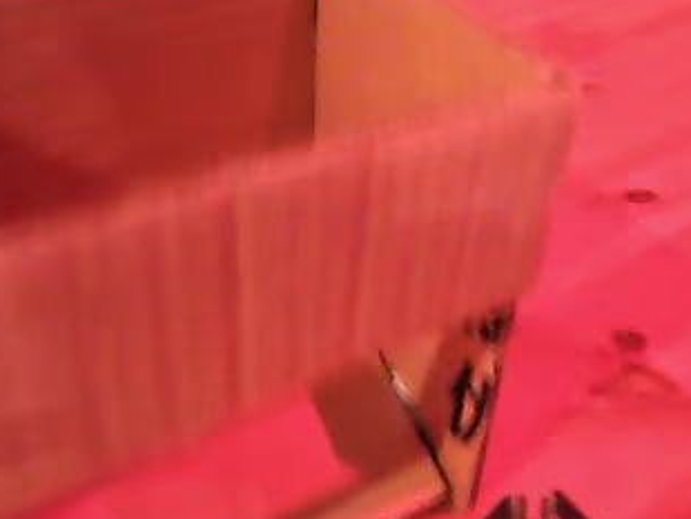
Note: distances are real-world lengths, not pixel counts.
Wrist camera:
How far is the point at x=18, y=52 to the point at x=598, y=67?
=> Roughly 15.5 inches in a straight line.
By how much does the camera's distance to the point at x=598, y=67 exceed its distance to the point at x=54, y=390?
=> Roughly 14.9 inches farther from the camera.
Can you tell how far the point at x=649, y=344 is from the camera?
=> 16.4 inches from the camera.
